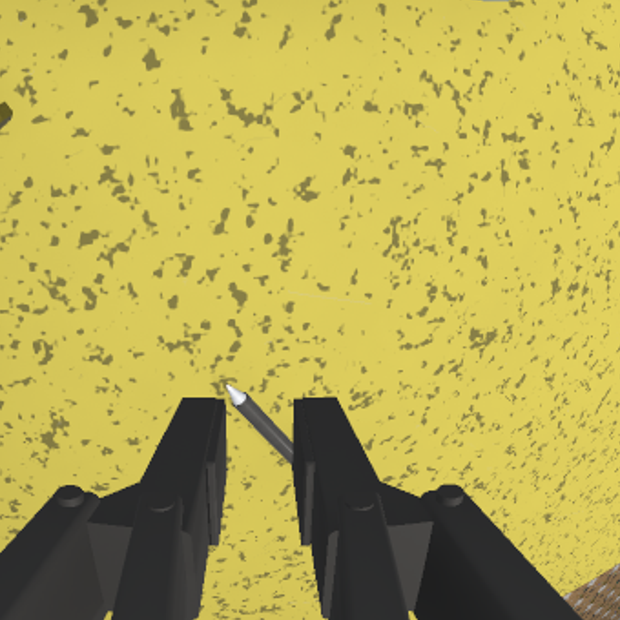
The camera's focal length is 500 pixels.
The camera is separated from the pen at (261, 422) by 0.240 m.
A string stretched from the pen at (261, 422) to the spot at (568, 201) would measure 0.207 m.
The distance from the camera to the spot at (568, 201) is 0.255 m.
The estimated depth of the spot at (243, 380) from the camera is 0.237 m.
